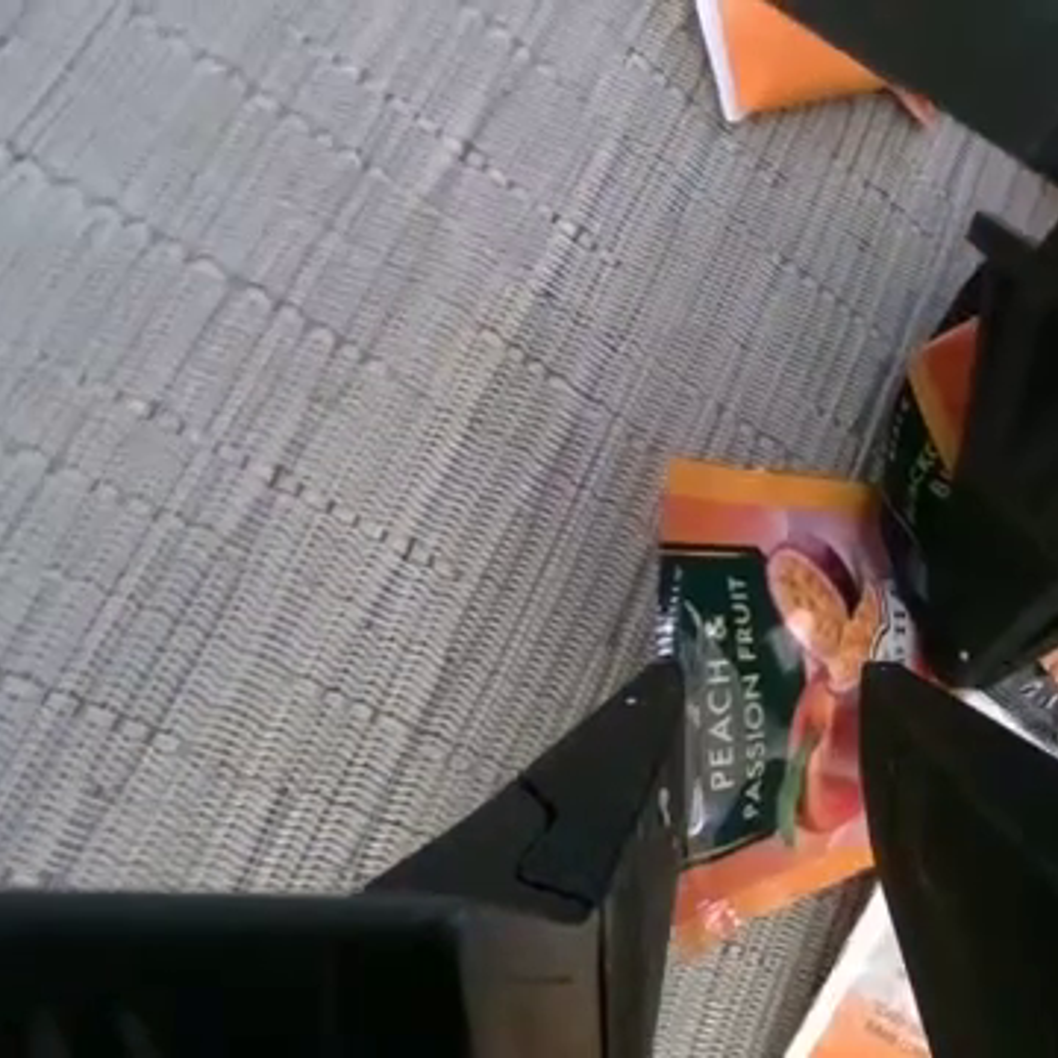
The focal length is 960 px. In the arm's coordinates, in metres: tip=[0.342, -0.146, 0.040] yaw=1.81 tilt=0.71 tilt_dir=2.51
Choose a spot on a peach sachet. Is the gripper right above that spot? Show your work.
Peach sachet: pixel (771, 662)
Going straight down, the gripper lands at: (581, 684)
Gap right in the picture ≈ 0.028 m
Gap up in the picture ≈ 0.002 m
Picture right, in the arm's axes = (cos(yaw), sin(yaw)) = (cos(1.81), sin(1.81)) = (-0.237, 0.972)
Picture up, in the arm's axes = (-sin(yaw), cos(yaw)) = (-0.972, -0.237)
Move = gap right × picture right + gap up × picture up = 0.028 × (-0.237, 0.972) + 0.002 × (-0.972, -0.237) = (-0.009, 0.027) m
New position = tip + move = (0.342, -0.146) + (-0.009, 0.027) = (0.333, -0.119) m
Distance to move = √((-0.009)² + 0.027²) = 0.028 m
Lined up (within 0.02 m)? 0.028 ≥ 0.02, so no
